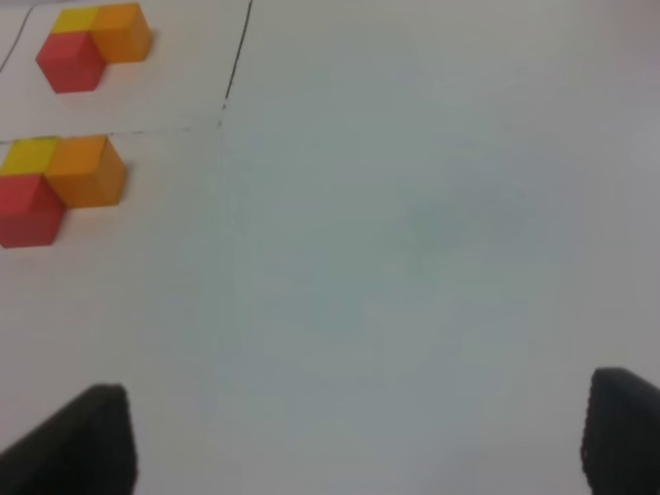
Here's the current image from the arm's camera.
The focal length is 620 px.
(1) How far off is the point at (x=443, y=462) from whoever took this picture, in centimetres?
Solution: The point at (x=443, y=462) appears at a camera distance of 34.6 centimetres.
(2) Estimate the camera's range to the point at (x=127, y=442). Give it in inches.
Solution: Seen from the camera, the point at (x=127, y=442) lies at a depth of 4.6 inches.
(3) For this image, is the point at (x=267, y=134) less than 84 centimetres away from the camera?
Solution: yes
